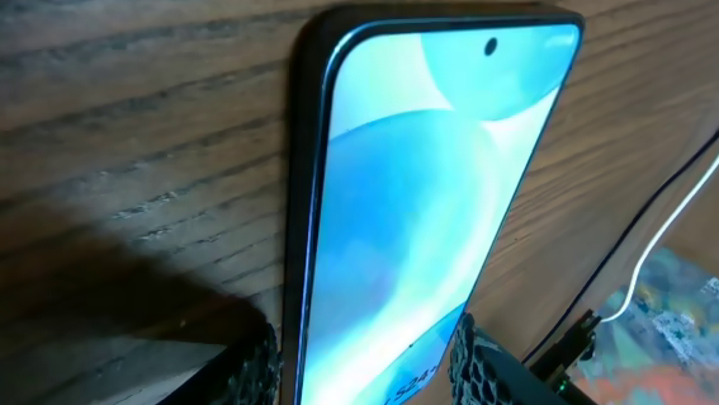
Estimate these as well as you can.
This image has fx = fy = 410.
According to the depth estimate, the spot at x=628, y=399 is 1007mm from the camera.
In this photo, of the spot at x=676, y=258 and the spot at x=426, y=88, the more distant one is the spot at x=676, y=258.
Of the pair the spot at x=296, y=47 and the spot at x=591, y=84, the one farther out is the spot at x=591, y=84.
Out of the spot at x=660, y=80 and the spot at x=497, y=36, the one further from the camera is the spot at x=660, y=80.
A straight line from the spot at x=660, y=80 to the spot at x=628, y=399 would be 1119mm long.
